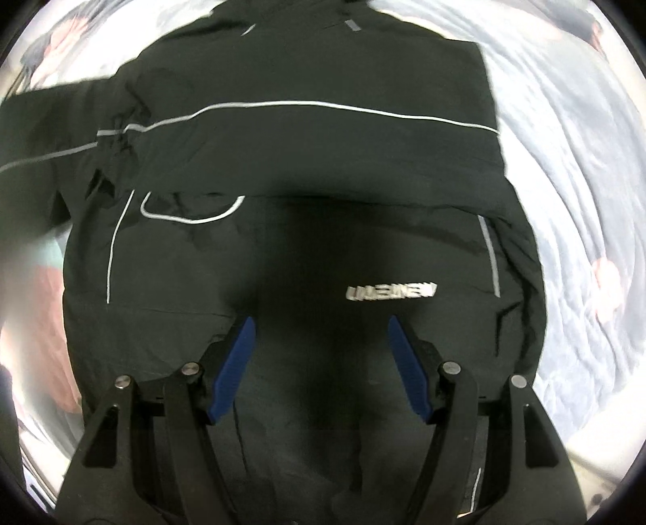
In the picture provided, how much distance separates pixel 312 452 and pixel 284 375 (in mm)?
68

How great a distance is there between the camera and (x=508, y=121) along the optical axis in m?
0.189

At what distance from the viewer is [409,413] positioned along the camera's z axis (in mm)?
146

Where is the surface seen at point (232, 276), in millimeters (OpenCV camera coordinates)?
(-57, 11, 155)

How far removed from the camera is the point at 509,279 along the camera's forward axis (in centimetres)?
16.0

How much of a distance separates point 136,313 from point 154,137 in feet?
0.488

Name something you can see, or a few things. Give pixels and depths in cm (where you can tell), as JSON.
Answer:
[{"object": "silver logo", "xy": [391, 292], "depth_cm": 15.7}, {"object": "black jacket", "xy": [306, 161], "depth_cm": 16.4}, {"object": "sleeve", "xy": [53, 129]}]

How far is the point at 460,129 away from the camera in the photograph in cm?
16.8

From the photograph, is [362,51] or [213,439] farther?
[362,51]

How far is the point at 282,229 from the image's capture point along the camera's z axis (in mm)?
159

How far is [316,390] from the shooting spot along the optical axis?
14.8 centimetres

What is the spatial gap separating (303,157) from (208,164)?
0.237 feet

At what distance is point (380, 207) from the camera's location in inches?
6.40

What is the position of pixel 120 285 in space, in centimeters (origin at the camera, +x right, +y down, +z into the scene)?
(-15.8, 2.1, 15.0)

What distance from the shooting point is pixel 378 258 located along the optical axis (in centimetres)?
15.9

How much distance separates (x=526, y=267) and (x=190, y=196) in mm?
270

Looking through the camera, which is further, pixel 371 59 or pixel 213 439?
pixel 371 59
